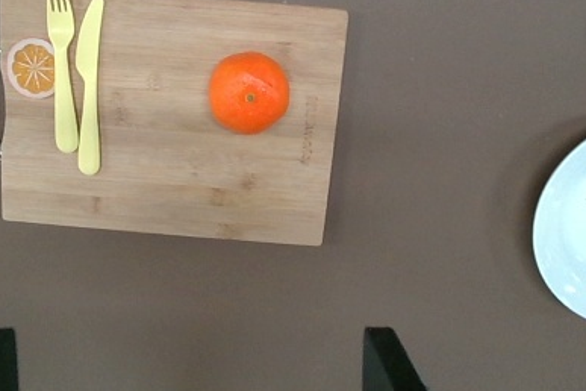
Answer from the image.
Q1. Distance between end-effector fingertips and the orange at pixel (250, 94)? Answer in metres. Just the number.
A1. 0.358

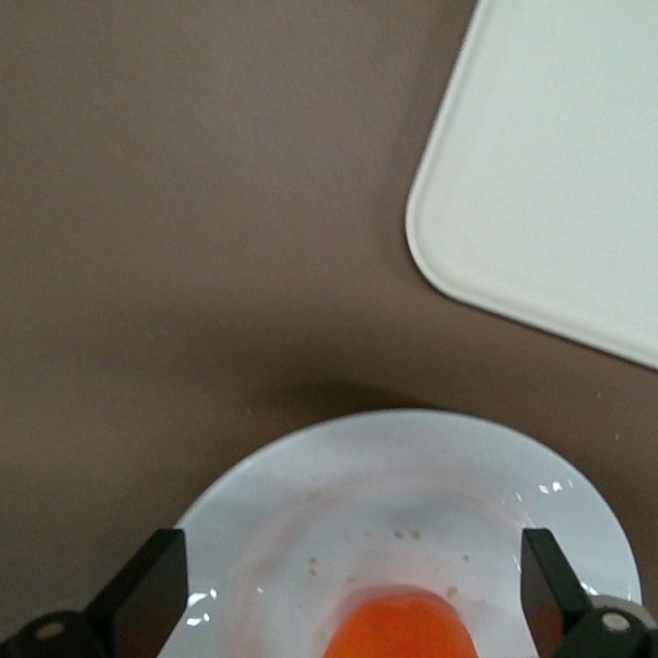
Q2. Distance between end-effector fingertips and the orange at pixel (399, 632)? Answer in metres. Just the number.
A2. 0.108

